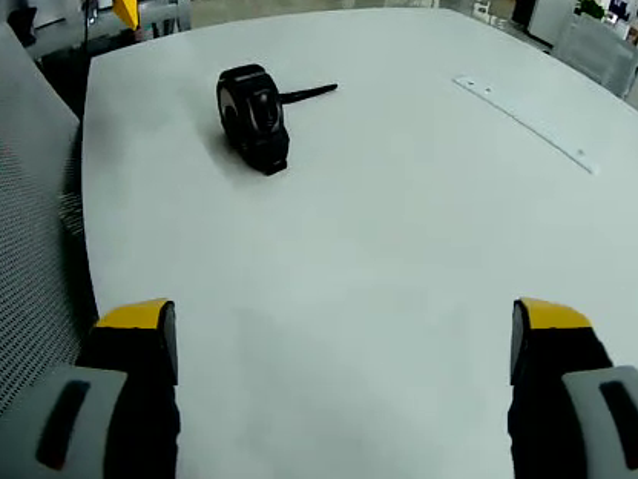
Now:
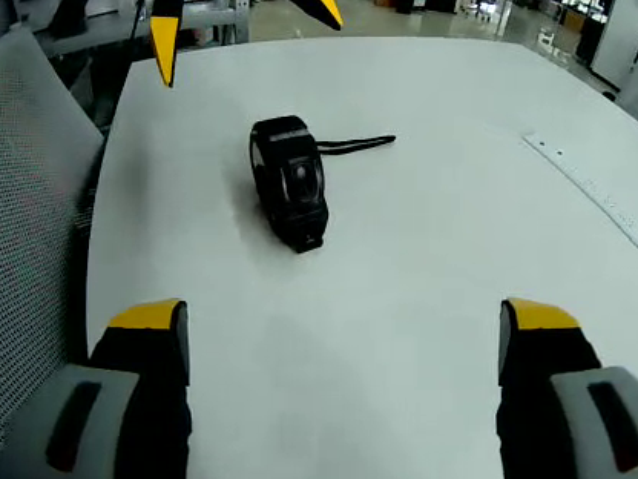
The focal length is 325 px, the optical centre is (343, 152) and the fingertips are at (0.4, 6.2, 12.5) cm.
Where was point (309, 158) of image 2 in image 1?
[269, 90]
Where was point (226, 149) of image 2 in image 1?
[193, 112]
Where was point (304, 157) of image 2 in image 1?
[265, 89]
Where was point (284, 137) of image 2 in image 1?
[247, 77]
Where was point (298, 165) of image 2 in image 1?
[261, 94]
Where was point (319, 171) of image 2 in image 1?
[278, 102]
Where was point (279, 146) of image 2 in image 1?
[244, 84]
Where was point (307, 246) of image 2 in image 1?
[274, 168]
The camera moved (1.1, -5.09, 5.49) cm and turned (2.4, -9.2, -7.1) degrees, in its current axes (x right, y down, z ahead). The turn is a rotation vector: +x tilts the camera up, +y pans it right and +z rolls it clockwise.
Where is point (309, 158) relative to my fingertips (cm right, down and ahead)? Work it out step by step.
In image 1: (269, 90)
Lens distortion: small
Without the rotation = (269, 90) rotated by (-2.4, 9.2, 7.1) degrees = (330, 100)
Parallax in y = 100 − 158 = -58 px
Pixels from centre = 100 − 152 = -52 px
Depth = (focal length × move down − pixels from centre × move ahead) ÷ parallax = (325 × (-5.09) − (-52) × 5.49) ÷ (-58) = (-1654.25 − (-285.48)) ÷ (-58) = -1368.77 ÷ (-58) = 23.6 cm
Right of the camera = (x − centre x) × depth ÷ focal length = (309 − 343) × 23.6 ÷ 325 = -2.5 cm
Down from the camera = (y − centre y) × depth ÷ focal length = (158 − 152) × 23.6 ÷ 325 = 0.4 cm
From the fingertips = (right, down, depth) − fingertips = (-2.5, 0.4, 23.6) − (0.4, 6.2, 12.5) = (-2.9, -5.8, 11.1) cm
Between the fingers? no
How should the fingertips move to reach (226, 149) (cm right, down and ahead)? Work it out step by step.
In image 1: (193, 112)
Lens distortion: too large to triangulate
Depth by eye ≈ 34.6 cm
Right of the camera ≈ -13.1 cm
Down from the camera ≈ -0.3 cm
From the fingertips = (right, down, depth) − fingertips = (-13.1, -0.3, 34.6) − (0.4, 6.2, 12.5) = (-13.5, -6.5, 22.1) cm
Between the fingers? no
